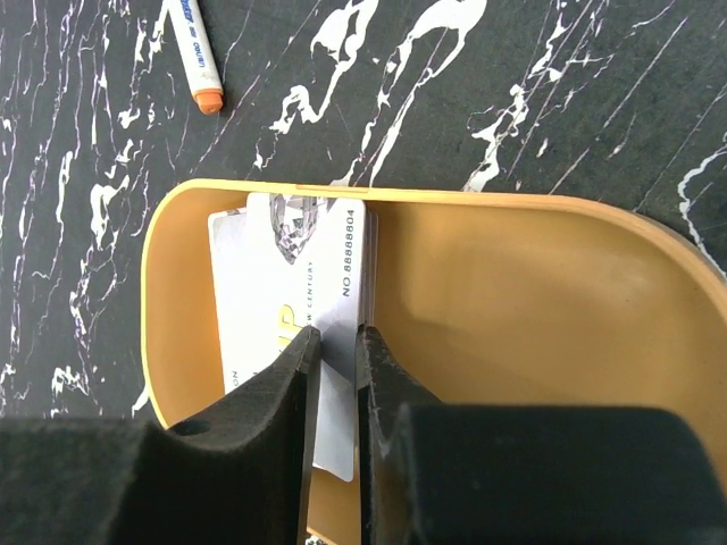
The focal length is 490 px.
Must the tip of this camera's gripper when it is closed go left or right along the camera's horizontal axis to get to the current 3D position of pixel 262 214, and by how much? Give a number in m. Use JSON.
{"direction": "left", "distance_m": 0.025}

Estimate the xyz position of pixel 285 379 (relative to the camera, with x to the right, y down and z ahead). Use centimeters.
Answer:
(-1.5, 2.1, 9.6)

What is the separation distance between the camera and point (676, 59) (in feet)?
0.38

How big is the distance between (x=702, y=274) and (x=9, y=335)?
1.629 feet

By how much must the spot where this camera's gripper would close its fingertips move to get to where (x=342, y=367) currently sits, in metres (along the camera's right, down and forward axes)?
(0.002, 0.010, 0.001)

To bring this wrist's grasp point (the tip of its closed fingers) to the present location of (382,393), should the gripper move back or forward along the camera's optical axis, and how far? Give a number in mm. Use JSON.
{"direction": "back", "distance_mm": 60}

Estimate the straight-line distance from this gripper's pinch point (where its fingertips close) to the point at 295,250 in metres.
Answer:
0.03

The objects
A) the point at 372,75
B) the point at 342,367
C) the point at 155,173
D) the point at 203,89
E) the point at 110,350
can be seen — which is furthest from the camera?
the point at 110,350

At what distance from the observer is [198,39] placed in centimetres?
21.6

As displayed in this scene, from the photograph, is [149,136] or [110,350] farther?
[110,350]

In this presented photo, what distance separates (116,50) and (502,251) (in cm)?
25.0

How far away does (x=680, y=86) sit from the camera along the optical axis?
117 millimetres

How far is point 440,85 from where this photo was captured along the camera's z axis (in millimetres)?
155

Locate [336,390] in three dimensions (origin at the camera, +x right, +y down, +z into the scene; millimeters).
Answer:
(-8, 36, 152)

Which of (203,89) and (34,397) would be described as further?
(34,397)

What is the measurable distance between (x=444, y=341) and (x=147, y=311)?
114mm

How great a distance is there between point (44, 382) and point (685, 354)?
0.42 meters

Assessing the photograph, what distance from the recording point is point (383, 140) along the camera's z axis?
169 millimetres

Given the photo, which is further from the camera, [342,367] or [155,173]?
[155,173]

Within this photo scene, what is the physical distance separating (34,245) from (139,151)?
6.58 inches

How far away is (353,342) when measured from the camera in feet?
0.48

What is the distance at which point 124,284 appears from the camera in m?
0.29

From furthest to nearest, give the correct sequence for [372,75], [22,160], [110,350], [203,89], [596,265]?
[22,160] → [110,350] → [203,89] → [372,75] → [596,265]

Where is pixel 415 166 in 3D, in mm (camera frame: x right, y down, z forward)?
(17, -35, 163)

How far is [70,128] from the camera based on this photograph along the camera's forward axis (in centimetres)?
31.4

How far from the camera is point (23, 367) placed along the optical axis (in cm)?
40.5

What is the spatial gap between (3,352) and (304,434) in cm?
45.3
